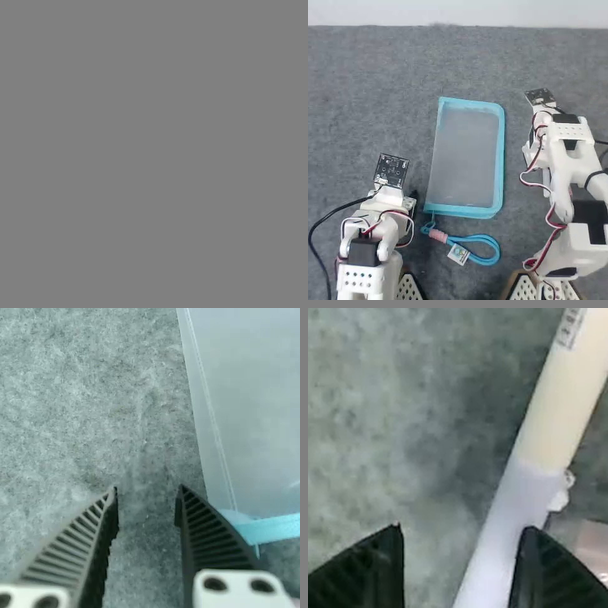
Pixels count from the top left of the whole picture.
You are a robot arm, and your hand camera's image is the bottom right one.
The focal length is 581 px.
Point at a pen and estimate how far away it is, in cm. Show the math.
Pixel: (585, 339)
Edge pixels: (526, 409), (583, 431)
Apparent size = sqrt((583 - 526)**2 + (431 - 409)**2) = 61 px
Physical size ~ 1.2 cm
Depth = focal length * physical size / apparent size = 581 * 1.2 / 61 = 11.4 cm
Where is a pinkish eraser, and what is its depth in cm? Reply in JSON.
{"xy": [604, 559], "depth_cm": 12.0}
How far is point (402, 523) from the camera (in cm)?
13.5
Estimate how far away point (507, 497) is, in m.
0.12
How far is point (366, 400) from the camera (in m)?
0.12
